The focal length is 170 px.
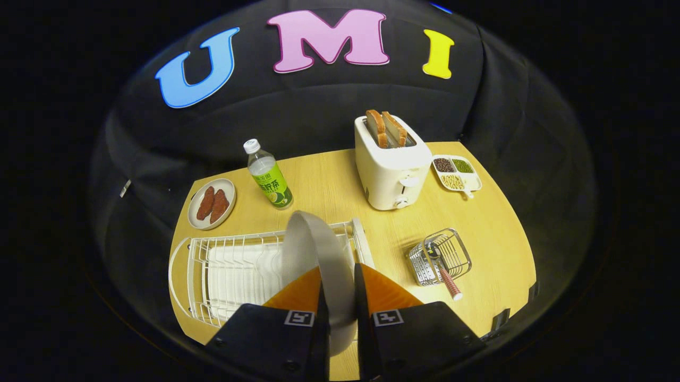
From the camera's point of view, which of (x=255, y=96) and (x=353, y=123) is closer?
(x=255, y=96)

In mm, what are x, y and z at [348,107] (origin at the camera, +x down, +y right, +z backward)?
(-332, 9, -485)

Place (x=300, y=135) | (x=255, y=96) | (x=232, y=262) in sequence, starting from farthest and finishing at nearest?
(x=300, y=135) → (x=255, y=96) → (x=232, y=262)

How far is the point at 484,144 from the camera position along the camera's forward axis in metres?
0.660

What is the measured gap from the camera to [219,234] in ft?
1.188

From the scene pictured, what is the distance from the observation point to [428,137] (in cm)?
67.6

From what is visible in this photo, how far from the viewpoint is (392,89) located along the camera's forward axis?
45.5 cm

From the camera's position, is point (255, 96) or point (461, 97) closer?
point (255, 96)

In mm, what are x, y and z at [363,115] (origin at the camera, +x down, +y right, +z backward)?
(-321, 61, -525)

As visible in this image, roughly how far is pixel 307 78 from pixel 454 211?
22.60 inches

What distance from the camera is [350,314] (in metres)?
0.083

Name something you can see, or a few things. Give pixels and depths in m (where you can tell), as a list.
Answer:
- small wire basket (443, 255)
- green-labelled bottle (268, 175): 0.316 m
- plate (313, 249)
- wooden table (329, 185): 0.468 m
- white dish rack (222, 270): 0.297 m
- white toaster (392, 164): 0.282 m

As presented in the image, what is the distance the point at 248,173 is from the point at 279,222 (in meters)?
0.252

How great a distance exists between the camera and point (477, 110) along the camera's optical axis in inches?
22.53

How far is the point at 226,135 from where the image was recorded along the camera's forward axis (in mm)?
436

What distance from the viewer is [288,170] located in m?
0.510

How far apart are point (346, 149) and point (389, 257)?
0.415 metres

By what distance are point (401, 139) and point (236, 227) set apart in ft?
1.485
